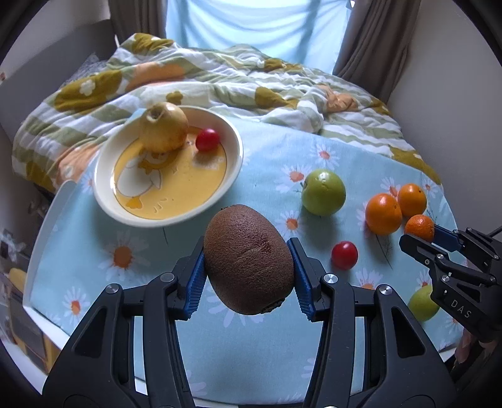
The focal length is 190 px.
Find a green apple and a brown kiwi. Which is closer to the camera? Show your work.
Green apple: pixel (323, 194), depth ≈ 19.7 cm
Brown kiwi: pixel (248, 260), depth ≈ 8.8 cm
Depths: 8.8 < 19.7
Closer to the camera: brown kiwi
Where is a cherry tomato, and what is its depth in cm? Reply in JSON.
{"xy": [344, 252], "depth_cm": 18.2}
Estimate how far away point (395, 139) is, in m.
0.645
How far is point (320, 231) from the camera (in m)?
0.220
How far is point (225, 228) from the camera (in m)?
0.100
